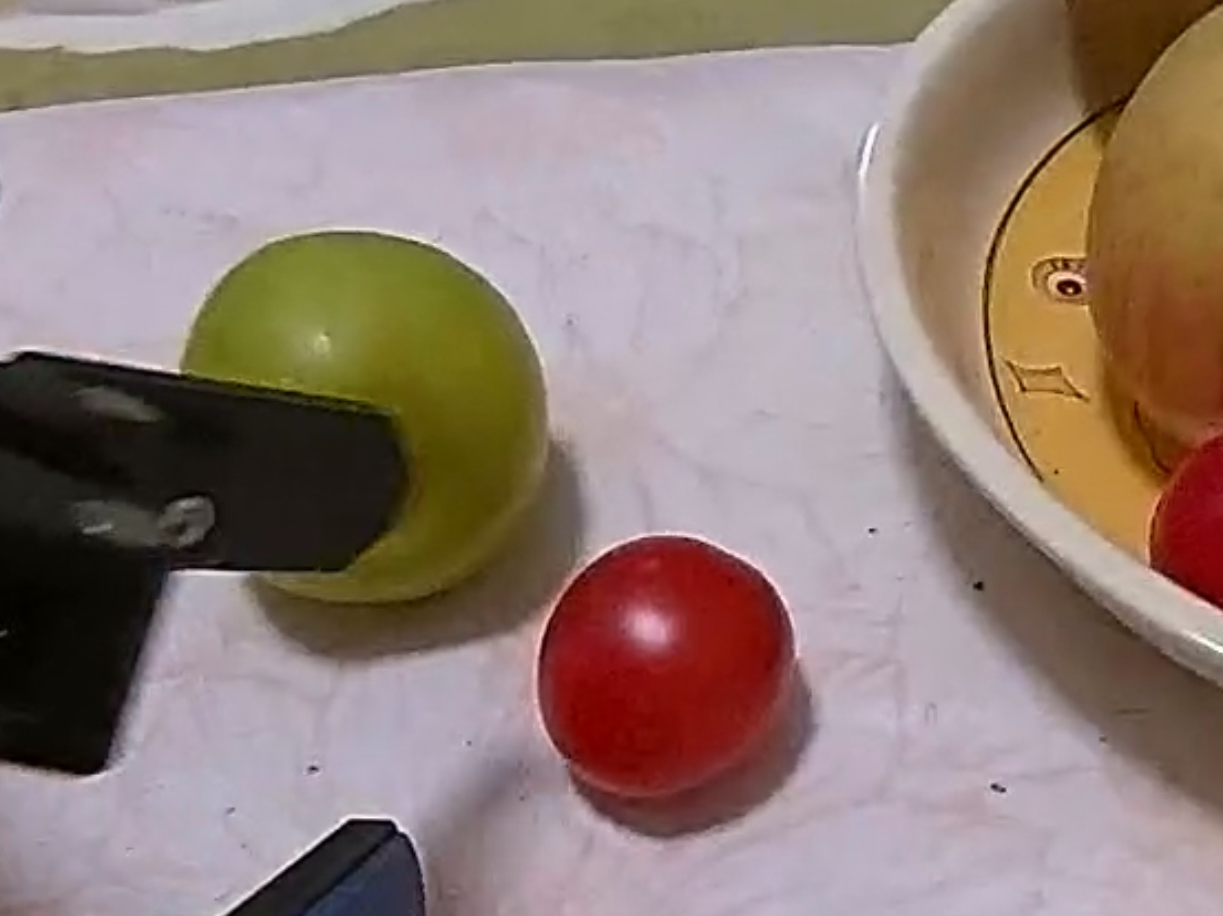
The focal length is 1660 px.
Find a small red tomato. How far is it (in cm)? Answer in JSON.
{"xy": [666, 662], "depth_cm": 19.9}
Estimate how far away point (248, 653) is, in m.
0.23
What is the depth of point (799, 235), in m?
0.29
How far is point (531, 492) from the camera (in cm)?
22.7
